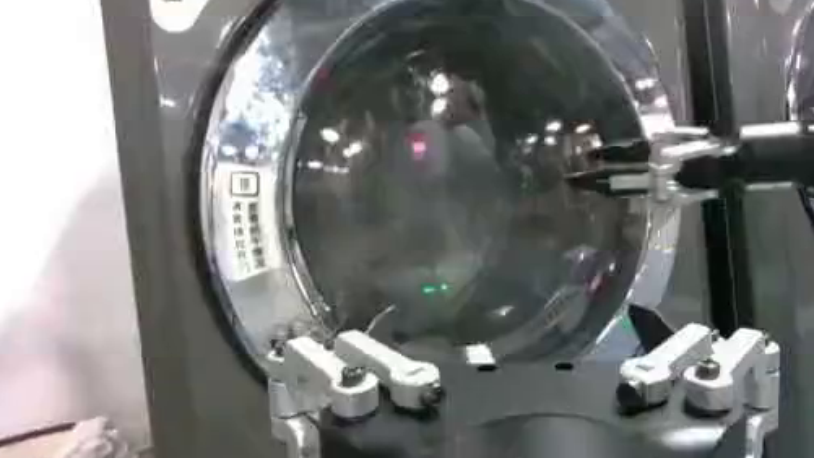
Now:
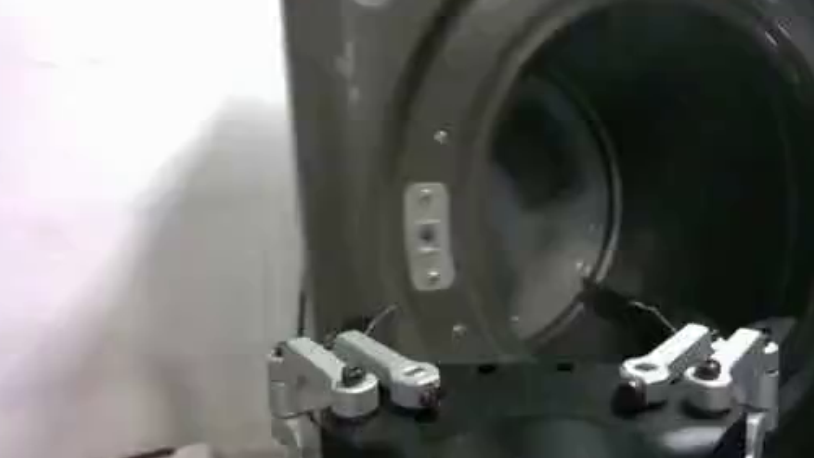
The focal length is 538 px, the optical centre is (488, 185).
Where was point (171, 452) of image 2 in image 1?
[72, 426]
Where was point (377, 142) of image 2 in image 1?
[182, 140]
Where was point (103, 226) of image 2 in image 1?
[8, 217]
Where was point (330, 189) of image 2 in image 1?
[143, 179]
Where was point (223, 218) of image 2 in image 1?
hidden
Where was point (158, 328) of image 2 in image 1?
[66, 313]
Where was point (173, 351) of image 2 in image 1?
[81, 335]
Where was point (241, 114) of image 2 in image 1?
hidden
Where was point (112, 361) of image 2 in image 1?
[19, 345]
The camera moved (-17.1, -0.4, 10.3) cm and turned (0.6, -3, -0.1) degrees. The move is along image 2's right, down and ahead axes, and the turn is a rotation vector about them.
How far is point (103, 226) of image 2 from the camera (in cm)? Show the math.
Same point in image 1: (8, 217)
Lens distortion: small
Corrected for the turn = (8, 217) rotated by (-0.6, 3, 0.1) degrees = (56, 220)
Parallax in x = 56 - 103 = -47 px
Pixels from centre = 56 - 488 = -432 px
Depth = (focal length * move right - pixels from centre * move ahead) / parallax = (538 * (-17.1) - (-432) * 10.3) / (-47) = (-9199.8 - (-4449.6)) / (-47) = -4750.2 / (-47) = 101.1 cm
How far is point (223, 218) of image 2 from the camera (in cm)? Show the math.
Same point in image 1: hidden, so can't triangulate
Depth by eye ≈ 109.3 cm
